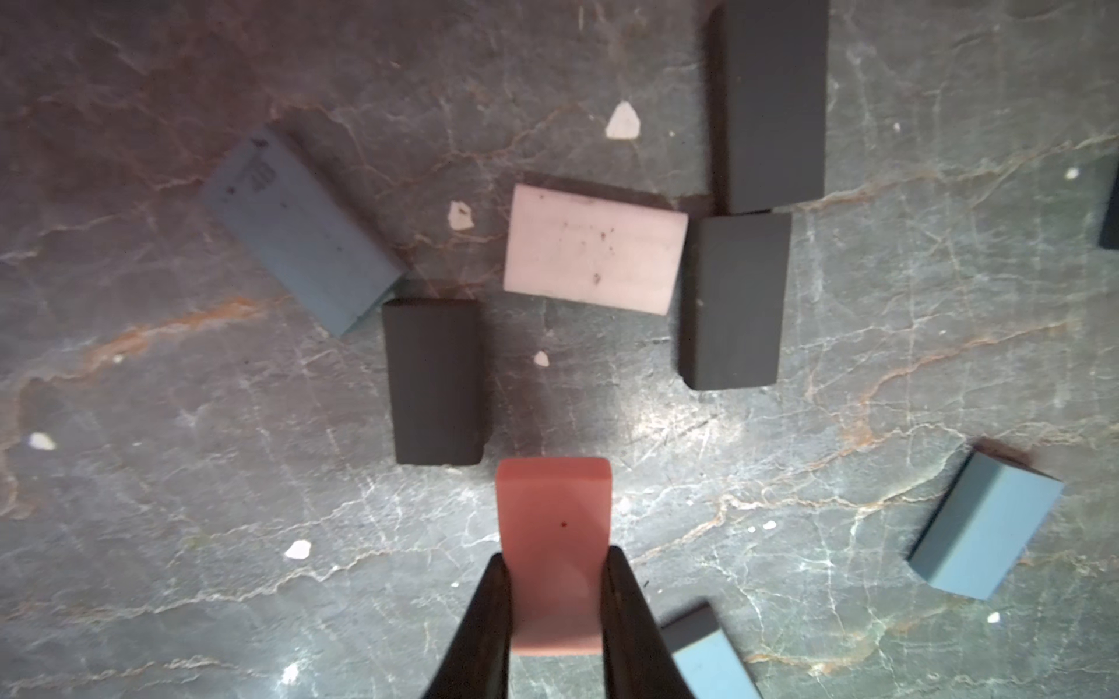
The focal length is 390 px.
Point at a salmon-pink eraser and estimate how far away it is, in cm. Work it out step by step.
Location: (553, 493)
Endpoints: (553, 457), (553, 655)
Span in pixels = 655 - 457 = 198 px
Actual span ≈ 4.5 cm
Distance = focal length × actual span / span in pixels = 390 × 4.5 / 198 = 8.9 cm
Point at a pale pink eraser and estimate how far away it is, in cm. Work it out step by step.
Location: (592, 251)
Endpoints: (509, 236), (678, 264)
Span in pixels = √((678 - 509)² + (264 - 236)²) = 171 px
Actual span ≈ 4.4 cm
Distance = focal length × actual span / span in pixels = 390 × 4.4 / 171 = 10.0 cm
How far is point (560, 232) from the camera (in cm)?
9.8
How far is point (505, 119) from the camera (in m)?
0.10
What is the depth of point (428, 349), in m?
0.10
